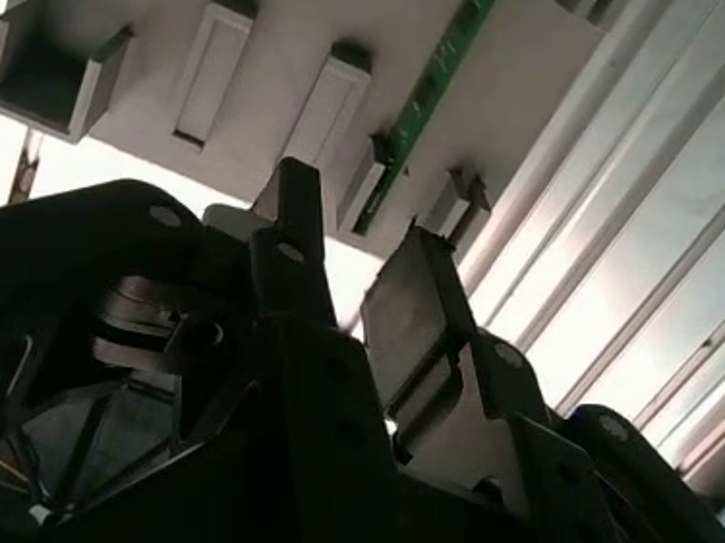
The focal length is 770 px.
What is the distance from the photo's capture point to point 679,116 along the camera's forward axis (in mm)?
313

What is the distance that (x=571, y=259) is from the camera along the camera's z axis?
0.35m

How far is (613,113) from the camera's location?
312 millimetres

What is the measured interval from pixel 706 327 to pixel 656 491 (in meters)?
0.28

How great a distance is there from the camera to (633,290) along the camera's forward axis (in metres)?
0.36

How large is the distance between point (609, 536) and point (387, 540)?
0.105 feet

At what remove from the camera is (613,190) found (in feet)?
1.08

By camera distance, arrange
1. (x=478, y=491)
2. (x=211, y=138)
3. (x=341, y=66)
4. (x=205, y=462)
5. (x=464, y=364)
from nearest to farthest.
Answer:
(x=205, y=462), (x=478, y=491), (x=464, y=364), (x=341, y=66), (x=211, y=138)

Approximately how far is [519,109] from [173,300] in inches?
8.85

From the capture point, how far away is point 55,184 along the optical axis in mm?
324

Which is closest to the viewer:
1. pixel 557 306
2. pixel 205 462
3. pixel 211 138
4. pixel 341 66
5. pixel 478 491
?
pixel 205 462

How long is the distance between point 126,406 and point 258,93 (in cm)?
126.7

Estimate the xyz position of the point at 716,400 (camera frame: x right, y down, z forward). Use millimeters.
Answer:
(174, 64, 389)

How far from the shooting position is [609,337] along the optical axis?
0.37 metres

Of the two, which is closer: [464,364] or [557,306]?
[464,364]

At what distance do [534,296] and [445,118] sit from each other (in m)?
0.10

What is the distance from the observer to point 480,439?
0.358ft

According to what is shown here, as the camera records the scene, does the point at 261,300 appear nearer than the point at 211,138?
Yes

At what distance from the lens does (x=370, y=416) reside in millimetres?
88

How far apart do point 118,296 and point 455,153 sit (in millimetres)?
225

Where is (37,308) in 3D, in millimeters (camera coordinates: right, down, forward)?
(-38, 4, 86)

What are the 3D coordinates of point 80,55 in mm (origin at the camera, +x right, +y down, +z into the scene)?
(-109, -84, 288)

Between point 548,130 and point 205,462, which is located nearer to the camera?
point 205,462
